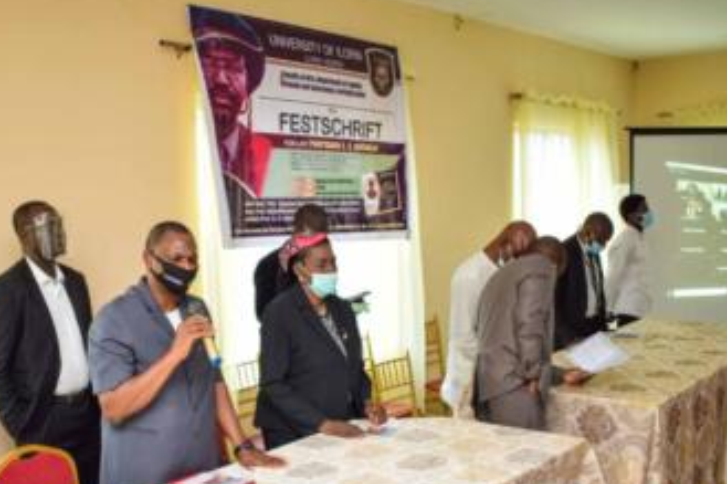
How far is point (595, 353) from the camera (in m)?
3.02
